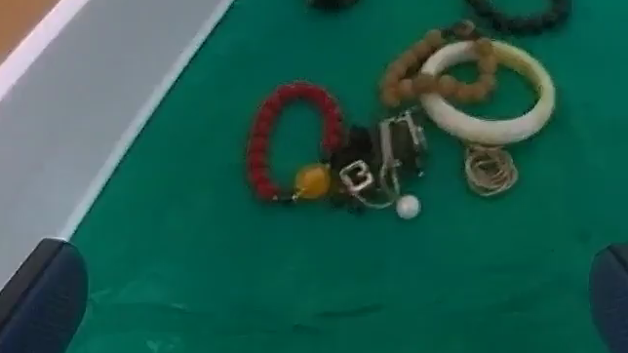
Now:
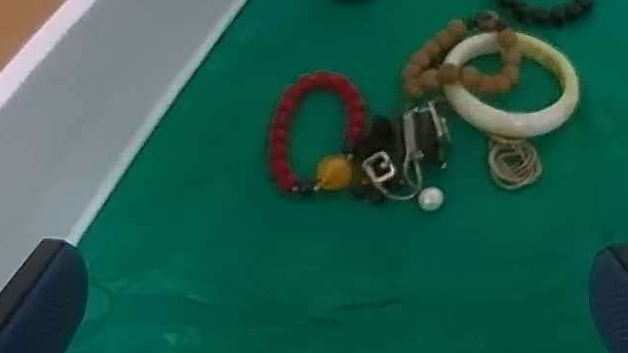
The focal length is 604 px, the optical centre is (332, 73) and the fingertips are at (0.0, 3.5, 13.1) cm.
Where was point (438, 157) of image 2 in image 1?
[415, 166]
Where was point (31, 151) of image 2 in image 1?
[16, 163]
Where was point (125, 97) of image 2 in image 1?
[106, 108]
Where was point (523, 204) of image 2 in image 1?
[499, 211]
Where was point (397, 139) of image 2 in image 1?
[374, 148]
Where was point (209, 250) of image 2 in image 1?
[191, 259]
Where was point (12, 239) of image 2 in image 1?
out of view
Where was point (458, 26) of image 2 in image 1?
[435, 36]
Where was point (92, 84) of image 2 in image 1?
[74, 96]
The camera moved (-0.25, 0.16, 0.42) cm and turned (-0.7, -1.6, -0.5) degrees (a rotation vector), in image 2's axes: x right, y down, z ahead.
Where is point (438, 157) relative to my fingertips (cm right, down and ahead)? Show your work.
Same point in image 1: (415, 166)
Lens distortion: small
With the camera's turn undone = (415, 166) rotated by (0.7, 1.6, 0.5) degrees = (431, 160)
Parallax in x = 431 - 438 = -7 px, too small to triangulate
Depth ≈ 29.0 cm
Right of the camera = (x - centre x) * depth / focal length = (438 - 332) * 29.0 / 604 = 5.1 cm
Down from the camera = (y - centre y) * depth / focal length = (157 - 73) * 29.0 / 604 = 4.0 cm
From the fingertips = (right, down, depth) - fingertips = (5.1, 4.0, 29.0) - (0.0, 3.5, 13.1) = (5.1, 0.5, 15.9) cm
Is that point where the fingertips would close? no
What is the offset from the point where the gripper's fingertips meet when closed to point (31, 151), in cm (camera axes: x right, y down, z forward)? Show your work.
Same point in image 1: (16, 163)
Lens distortion: too large to triangulate
Depth ≈ 22.8 cm
Right of the camera ≈ -12.6 cm
Down from the camera ≈ 3.3 cm
From the fingertips = (right, down, depth) - fingertips = (-12.6, 3.3, 22.8) - (0.0, 3.5, 13.1) = (-12.6, -0.2, 9.7) cm
Is that point where the fingertips would close? no
